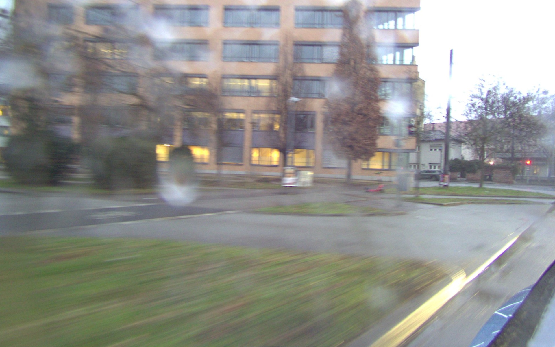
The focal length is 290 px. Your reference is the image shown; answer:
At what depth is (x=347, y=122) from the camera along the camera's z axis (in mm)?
21015

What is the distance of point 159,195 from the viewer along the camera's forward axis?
10.7 meters

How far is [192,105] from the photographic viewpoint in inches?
606

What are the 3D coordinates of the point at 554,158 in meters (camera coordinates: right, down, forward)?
(36.68, -1.53, 37.48)

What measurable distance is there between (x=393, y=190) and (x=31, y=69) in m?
17.1

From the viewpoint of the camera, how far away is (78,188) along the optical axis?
1114 centimetres

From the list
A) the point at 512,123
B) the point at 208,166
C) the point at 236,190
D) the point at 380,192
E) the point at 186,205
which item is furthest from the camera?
the point at 208,166

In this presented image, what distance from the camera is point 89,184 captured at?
1113 cm

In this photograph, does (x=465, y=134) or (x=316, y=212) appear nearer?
(x=316, y=212)

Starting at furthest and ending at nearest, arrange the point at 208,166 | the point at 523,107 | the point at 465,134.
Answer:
the point at 208,166 → the point at 465,134 → the point at 523,107

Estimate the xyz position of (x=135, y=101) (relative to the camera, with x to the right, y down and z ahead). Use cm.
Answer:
(-753, -359, 1563)

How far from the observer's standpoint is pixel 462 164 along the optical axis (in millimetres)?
45043

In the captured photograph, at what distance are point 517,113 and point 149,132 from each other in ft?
87.2

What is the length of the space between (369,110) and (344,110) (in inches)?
70.3

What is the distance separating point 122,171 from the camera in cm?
1163

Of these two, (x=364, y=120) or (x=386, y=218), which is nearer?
(x=386, y=218)

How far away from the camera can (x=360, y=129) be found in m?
20.6

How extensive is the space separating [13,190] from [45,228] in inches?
222

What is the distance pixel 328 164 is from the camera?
29.8m

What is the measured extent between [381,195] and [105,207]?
1265cm

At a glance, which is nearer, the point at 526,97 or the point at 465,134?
the point at 526,97

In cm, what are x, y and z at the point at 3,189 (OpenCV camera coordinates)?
(-909, 64, 963)

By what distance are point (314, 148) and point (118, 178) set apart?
2101 cm
